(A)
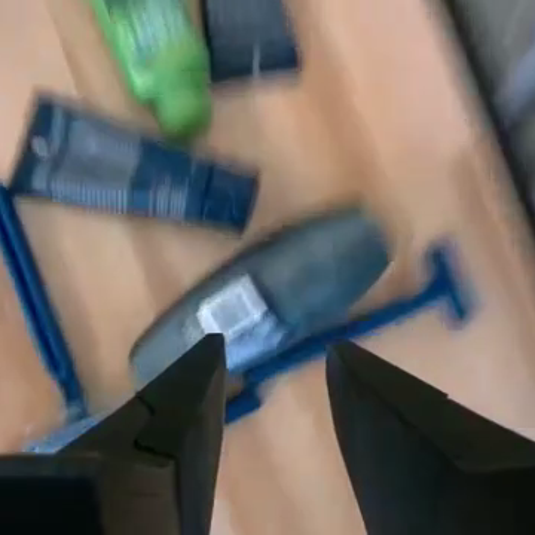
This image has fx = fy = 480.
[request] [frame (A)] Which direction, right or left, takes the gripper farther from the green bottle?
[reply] right
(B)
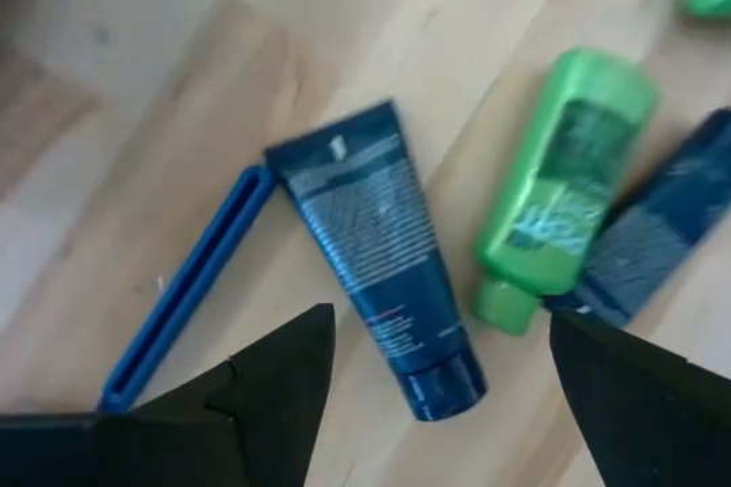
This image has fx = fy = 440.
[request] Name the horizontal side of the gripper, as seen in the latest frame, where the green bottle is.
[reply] right
